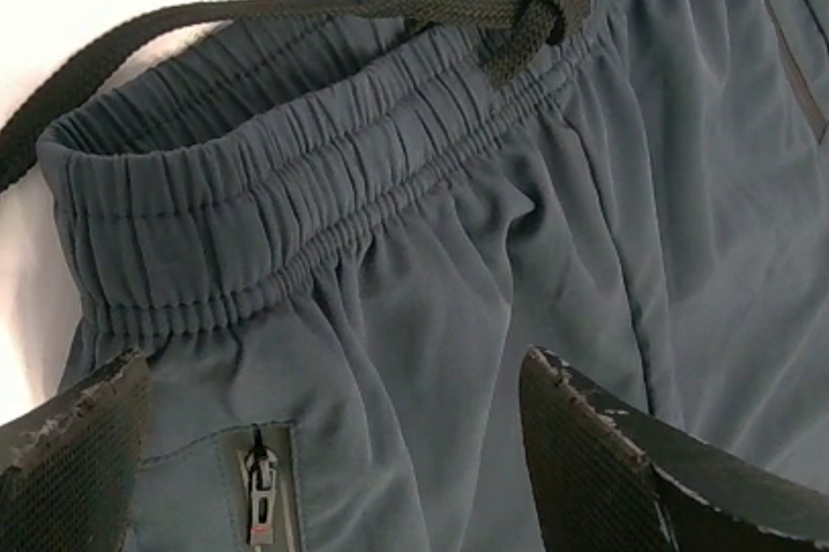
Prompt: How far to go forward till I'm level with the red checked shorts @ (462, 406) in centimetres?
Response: I can't find the red checked shorts in this picture.

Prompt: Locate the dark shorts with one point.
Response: (498, 227)

